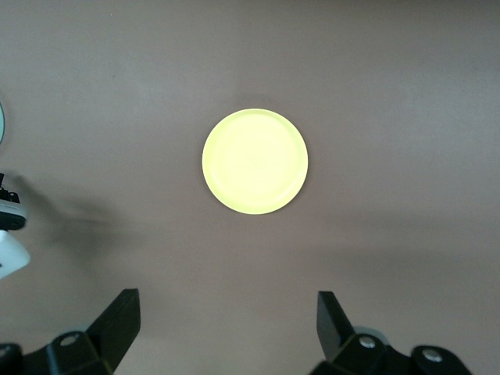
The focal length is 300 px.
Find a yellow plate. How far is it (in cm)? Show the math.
Position in the image: (254, 162)
Edge pixels: (202, 161), (307, 161)
Apparent size = 307 - 202 = 105 px
Physical size ≈ 18.5 cm
Depth = focal length × physical size / apparent size = 300 × 18.5 / 105 = 52.9 cm
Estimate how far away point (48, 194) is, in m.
0.580
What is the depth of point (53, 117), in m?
0.555
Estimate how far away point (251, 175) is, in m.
0.548
